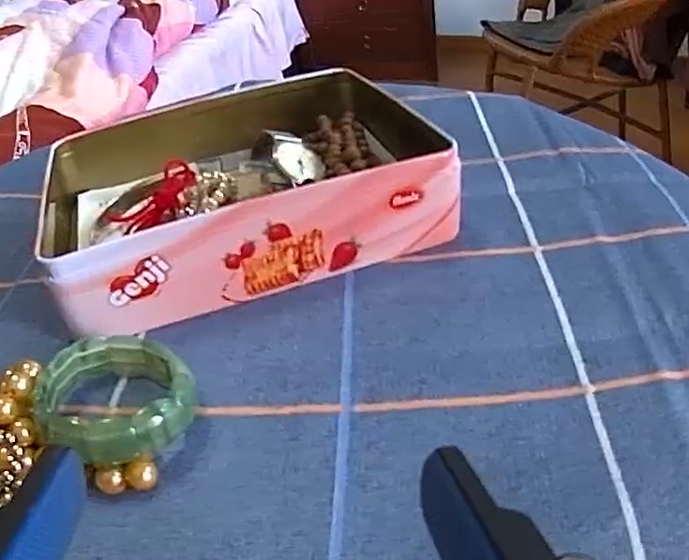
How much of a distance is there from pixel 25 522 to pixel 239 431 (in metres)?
0.123

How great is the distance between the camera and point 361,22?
202.5 cm

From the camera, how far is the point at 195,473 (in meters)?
0.183

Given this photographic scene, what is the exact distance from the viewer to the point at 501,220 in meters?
0.289

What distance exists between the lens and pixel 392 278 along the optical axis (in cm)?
26.1

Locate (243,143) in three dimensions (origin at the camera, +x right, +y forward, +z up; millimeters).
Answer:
(-65, 371, 91)

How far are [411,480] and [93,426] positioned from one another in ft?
0.346

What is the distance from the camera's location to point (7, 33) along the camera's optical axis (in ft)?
3.657

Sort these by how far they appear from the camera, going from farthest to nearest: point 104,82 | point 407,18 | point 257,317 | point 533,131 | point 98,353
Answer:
point 407,18
point 104,82
point 533,131
point 257,317
point 98,353

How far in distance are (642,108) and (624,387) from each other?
5.041 feet

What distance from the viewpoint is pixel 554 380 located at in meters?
0.204

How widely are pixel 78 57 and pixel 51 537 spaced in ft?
2.999

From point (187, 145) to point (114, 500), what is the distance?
24.5 centimetres

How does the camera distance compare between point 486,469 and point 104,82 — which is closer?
point 486,469

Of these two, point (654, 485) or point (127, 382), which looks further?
point (127, 382)

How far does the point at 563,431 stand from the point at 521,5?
4.911 feet

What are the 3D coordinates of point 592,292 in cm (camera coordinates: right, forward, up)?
(11.1, 23.9, -0.4)

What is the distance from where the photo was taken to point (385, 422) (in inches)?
7.75

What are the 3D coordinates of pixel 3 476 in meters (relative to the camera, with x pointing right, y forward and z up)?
(-0.117, 0.166, -0.069)

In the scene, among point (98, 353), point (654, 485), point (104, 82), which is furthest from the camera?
point (104, 82)

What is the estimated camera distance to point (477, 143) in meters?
0.351

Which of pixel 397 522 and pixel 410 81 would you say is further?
pixel 410 81

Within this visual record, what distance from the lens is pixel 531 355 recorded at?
216mm
